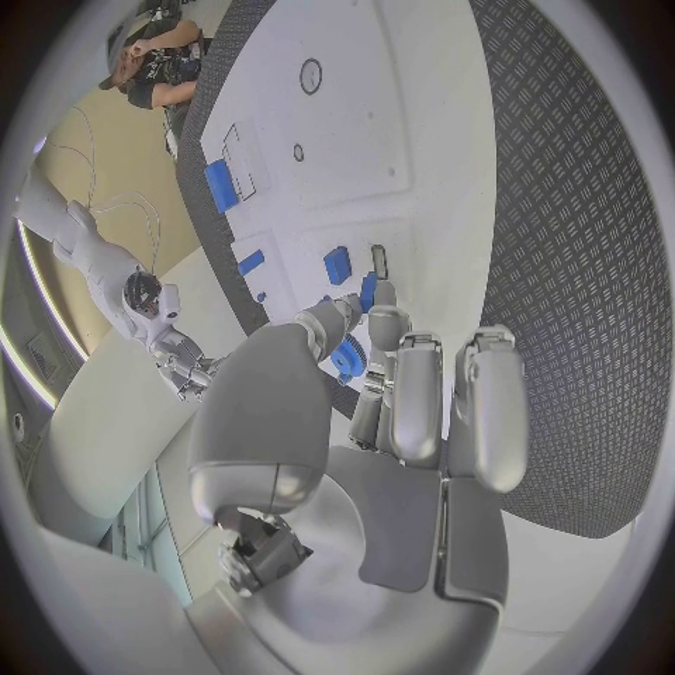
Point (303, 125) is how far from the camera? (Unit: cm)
11.2 cm.
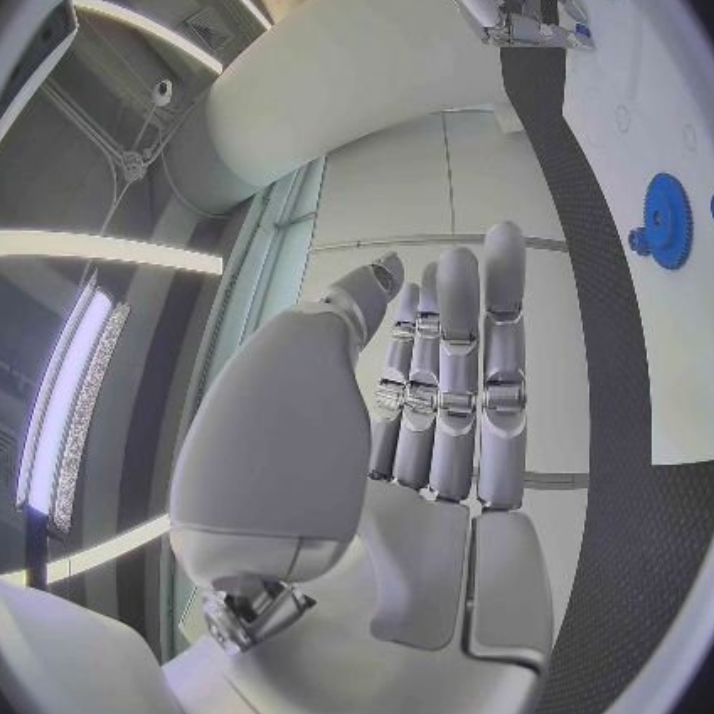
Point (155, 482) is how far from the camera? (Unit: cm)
139.0 cm.
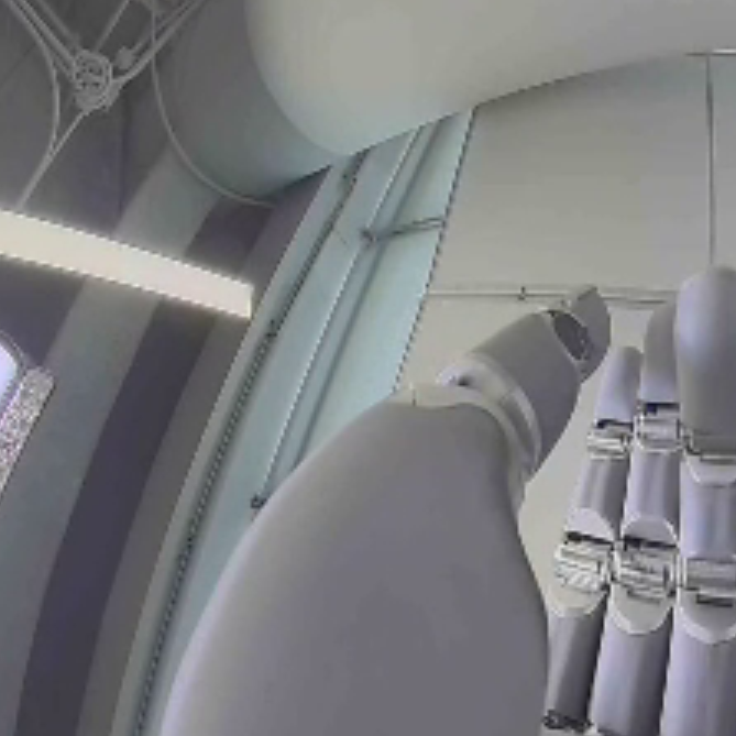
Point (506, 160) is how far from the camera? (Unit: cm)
161.3 cm.
